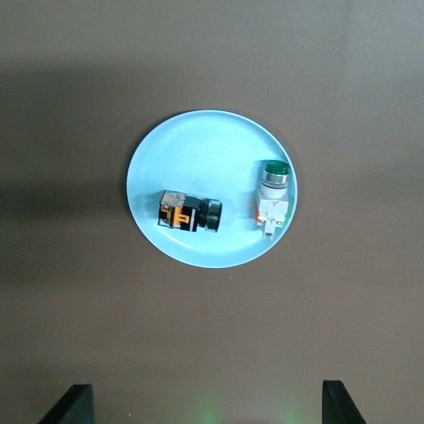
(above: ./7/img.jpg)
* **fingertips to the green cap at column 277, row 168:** 11.1 inches
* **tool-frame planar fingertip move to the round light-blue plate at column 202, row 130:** left 0.9 inches and up 6.2 inches
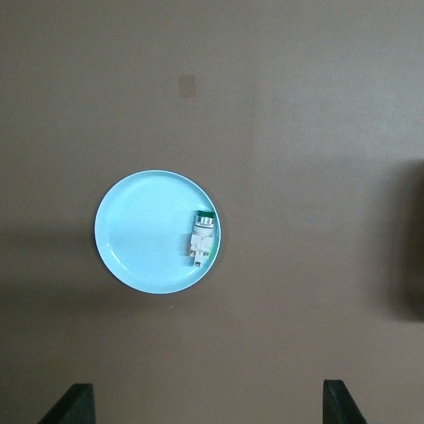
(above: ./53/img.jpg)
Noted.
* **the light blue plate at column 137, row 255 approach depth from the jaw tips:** 16.8 inches
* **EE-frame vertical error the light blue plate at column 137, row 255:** up 0.3 inches
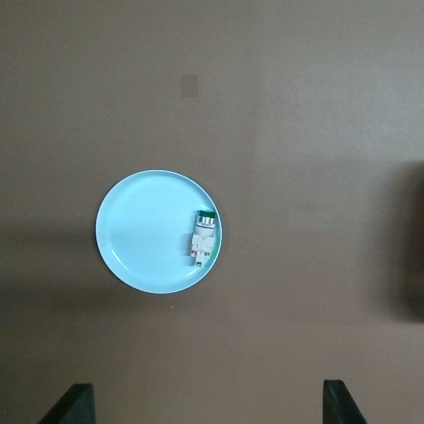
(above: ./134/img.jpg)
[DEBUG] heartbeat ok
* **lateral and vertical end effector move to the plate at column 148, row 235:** left 4.8 inches and up 1.5 inches
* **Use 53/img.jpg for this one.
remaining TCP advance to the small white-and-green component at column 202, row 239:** 15.5 inches
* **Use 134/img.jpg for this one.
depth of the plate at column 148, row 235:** 23.0 inches
